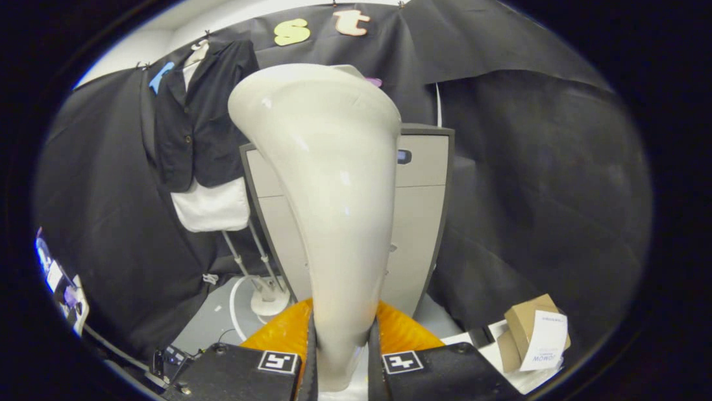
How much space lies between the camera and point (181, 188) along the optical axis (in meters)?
0.526

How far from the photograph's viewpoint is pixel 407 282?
0.736 m

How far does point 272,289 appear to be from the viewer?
3.259 ft

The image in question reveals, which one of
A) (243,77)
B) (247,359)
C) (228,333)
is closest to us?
(247,359)

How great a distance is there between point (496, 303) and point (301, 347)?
1.105m

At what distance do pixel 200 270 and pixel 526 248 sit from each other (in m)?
2.032

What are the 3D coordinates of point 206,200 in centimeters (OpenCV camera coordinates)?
(-47.1, -1.3, 55.3)

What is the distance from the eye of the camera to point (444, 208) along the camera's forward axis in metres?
0.568

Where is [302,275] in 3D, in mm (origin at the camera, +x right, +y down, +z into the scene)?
(-183, 295, 672)

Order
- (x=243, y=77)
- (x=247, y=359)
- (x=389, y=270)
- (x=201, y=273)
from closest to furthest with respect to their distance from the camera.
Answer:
(x=247, y=359) → (x=243, y=77) → (x=389, y=270) → (x=201, y=273)

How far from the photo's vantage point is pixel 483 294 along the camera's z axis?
85.6 cm

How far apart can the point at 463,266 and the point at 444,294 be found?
9.80 inches

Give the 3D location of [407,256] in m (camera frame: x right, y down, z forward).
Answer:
(0.169, 0.206, 0.658)

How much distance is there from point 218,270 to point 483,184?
1.881 m

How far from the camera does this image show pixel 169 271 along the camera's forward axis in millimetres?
977

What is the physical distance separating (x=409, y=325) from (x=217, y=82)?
2.484 ft

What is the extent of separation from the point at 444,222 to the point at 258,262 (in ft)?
4.319

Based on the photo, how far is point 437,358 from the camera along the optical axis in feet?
0.186

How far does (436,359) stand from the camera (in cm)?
5.6

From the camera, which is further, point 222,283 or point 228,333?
point 222,283

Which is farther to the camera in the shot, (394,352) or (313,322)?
(313,322)

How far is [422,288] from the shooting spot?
2.535 ft

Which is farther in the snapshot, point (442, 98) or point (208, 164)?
point (442, 98)
